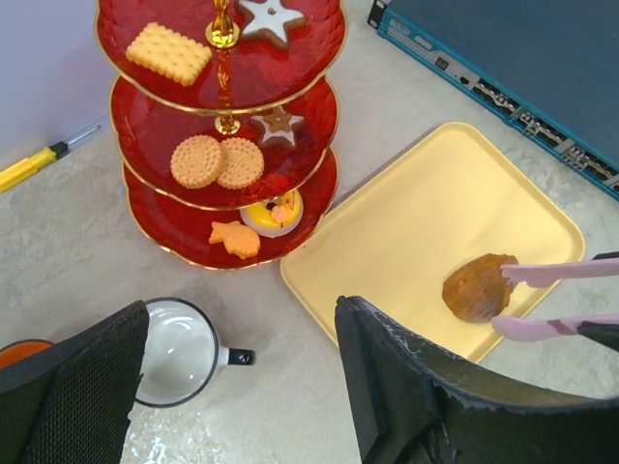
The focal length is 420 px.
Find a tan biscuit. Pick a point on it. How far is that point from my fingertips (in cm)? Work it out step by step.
Where the fingertips would meet: at (248, 306), depth: about 14.8 cm
Tan biscuit: at (242, 171), depth: about 35.4 cm
Ahead = object depth - fingertip depth = 35.4 - 14.8 = 20.6 cm
Right of the fingertips: about -1.6 cm
Down from the fingertips: about -8.0 cm
Distance = sqrt(ahead^2 + right^2 + down^2) = sqrt(20.6^2 + (-1.6)^2 + (-8.0)^2) = 22.2 cm
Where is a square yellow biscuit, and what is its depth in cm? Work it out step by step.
Location: (165, 52)
Edge pixels: (135, 38), (202, 69)
Size in pixels = sqrt((202 - 135)^2 + (69 - 38)^2) = 74 px
Physical size: about 4.8 cm
Distance = focal length * physical size / size in pixels = 420 * 4.8 / 74 = 27.2 cm
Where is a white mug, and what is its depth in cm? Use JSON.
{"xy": [186, 353], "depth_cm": 36.3}
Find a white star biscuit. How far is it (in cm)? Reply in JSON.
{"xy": [259, 29], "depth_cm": 27.4}
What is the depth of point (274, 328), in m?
0.443
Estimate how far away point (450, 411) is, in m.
0.061
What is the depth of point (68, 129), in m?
0.504
